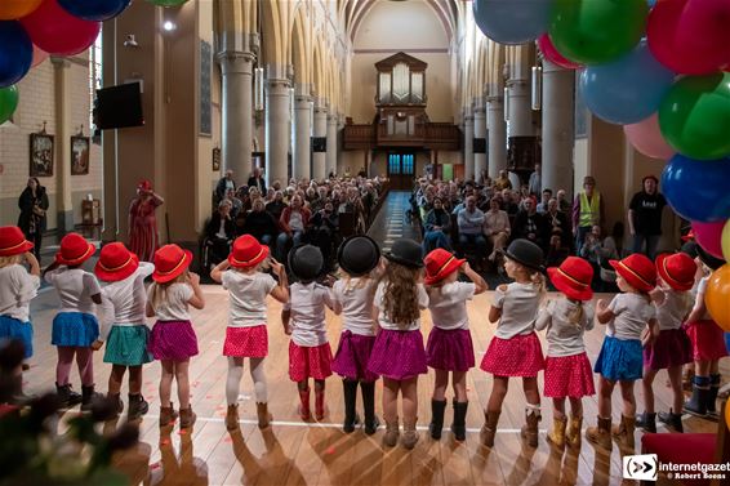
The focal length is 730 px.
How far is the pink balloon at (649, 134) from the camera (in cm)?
380.3
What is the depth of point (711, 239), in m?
3.391
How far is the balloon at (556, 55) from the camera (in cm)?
402.7
